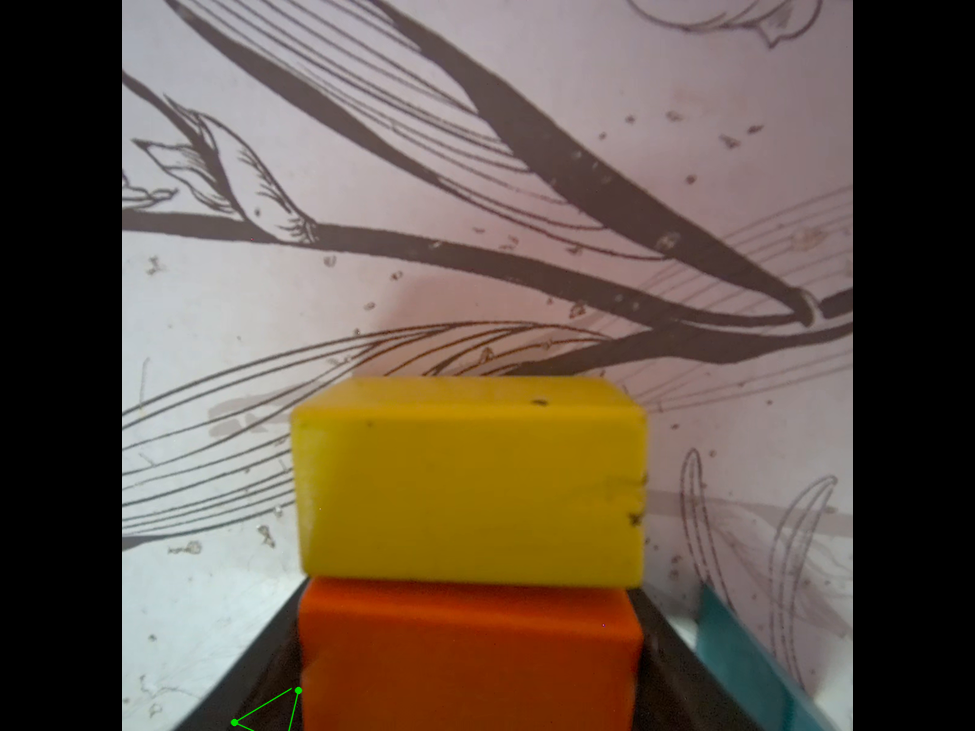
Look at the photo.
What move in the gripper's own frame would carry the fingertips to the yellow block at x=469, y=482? Right by 0.0cm, then up by 3.9cm, then back by 0.9cm
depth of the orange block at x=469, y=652 7.0cm
